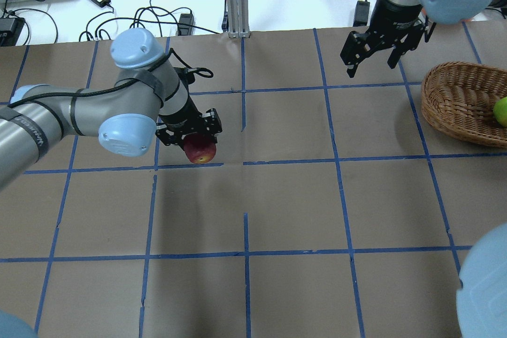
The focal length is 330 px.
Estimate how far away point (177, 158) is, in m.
0.901
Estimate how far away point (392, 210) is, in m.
0.808
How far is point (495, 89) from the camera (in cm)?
91.2
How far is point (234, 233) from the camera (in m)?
0.806
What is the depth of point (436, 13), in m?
0.398
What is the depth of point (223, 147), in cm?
90.7
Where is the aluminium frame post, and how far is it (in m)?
(238, 10), 0.972 m
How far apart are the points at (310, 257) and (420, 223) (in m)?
0.287
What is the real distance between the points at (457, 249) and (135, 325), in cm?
76.7
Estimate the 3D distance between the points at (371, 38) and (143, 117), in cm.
43.3
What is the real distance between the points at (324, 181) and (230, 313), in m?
0.398
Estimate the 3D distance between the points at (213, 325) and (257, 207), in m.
0.290
